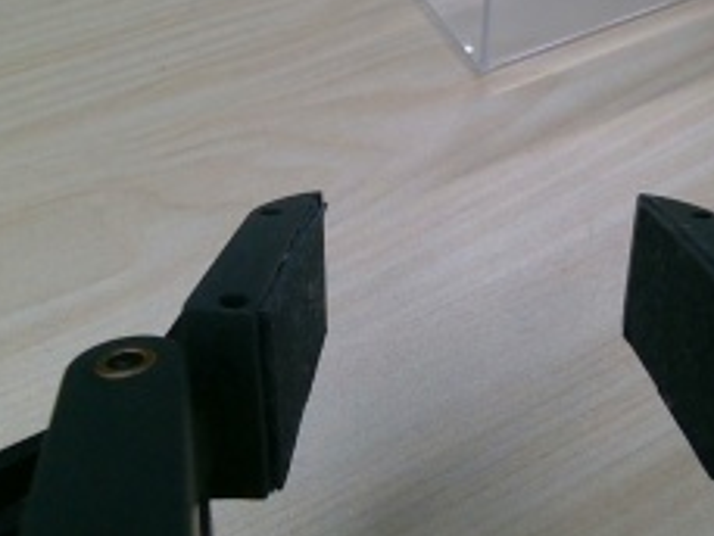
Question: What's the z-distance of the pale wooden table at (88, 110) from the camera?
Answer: I'd say 20.0 centimetres.

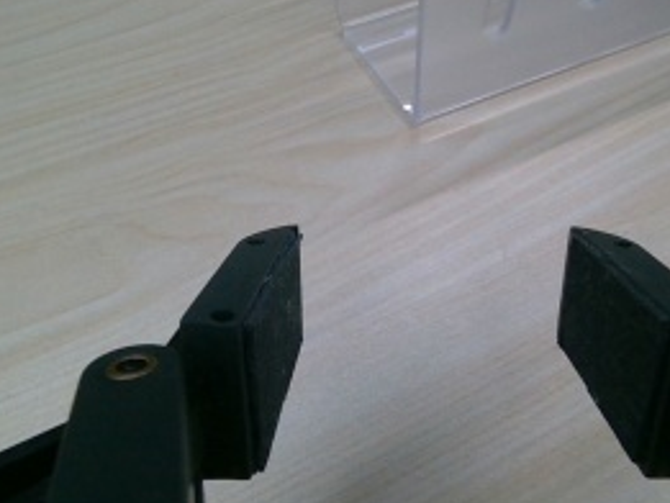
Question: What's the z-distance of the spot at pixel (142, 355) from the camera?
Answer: I'd say 7.5 centimetres.

